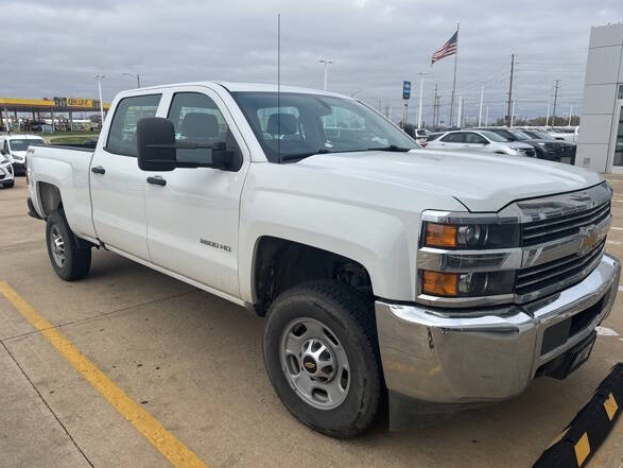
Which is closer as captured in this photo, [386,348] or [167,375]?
[386,348]

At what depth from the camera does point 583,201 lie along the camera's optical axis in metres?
2.74

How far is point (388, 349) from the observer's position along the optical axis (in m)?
2.44

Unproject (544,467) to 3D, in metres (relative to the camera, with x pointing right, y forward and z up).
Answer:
(1.13, 2.59, -1.13)

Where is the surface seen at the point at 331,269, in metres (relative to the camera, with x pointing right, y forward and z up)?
(0.12, 3.19, -0.21)

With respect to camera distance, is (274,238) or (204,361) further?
(204,361)

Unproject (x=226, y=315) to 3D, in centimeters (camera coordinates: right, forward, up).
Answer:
(-76, 479, -73)

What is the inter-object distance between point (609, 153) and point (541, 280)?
64.2 feet

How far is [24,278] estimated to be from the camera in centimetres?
596

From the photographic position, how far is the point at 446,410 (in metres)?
2.50

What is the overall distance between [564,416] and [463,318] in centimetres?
144

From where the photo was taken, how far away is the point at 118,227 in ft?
14.8

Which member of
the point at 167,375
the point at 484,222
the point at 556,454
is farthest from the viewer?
the point at 167,375

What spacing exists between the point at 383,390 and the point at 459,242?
2.93 feet

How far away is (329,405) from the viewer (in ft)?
9.54

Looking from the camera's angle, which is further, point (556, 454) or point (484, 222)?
point (556, 454)

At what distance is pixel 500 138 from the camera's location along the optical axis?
61.3 feet

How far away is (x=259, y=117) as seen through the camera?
3.47 m

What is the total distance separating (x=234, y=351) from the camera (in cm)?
407

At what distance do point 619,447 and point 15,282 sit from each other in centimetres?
571

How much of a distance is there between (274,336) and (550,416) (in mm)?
1727

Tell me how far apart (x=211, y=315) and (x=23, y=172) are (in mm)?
17503

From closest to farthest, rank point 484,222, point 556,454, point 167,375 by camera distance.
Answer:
point 484,222 < point 556,454 < point 167,375
